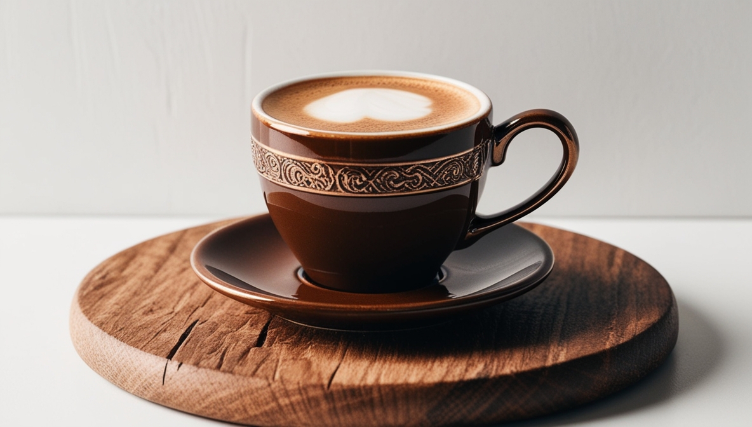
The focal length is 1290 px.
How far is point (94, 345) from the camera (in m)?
0.489
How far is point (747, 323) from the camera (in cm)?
53.6
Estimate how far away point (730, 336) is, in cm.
52.2
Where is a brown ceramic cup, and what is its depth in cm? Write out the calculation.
Position in the image: (387, 177)
Edge pixels: (262, 187), (576, 161)
Span in the image = √((576 − 262)² + (187 − 161)²) = 315 px
True span ≈ 11.9 cm
Depth = focal length × true span / span in the image = 1290 × 11.9 / 315 = 48.7 cm
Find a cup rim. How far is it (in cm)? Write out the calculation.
Position in the image: (355, 135)
Edge pixels: (251, 108), (490, 103)
Span in the image = √((490 − 251)² + (108 − 103)²) = 239 px
True span ≈ 9.0 cm
Depth = focal length × true span / span in the image = 1290 × 9.0 / 239 = 48.6 cm
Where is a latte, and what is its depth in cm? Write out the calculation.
Position in the image: (371, 105)
Edge pixels: (260, 105), (483, 102)
Span in the image = √((483 − 260)² + (105 − 102)²) = 223 px
True span ≈ 8.8 cm
Depth = focal length × true span / span in the image = 1290 × 8.8 / 223 = 50.9 cm
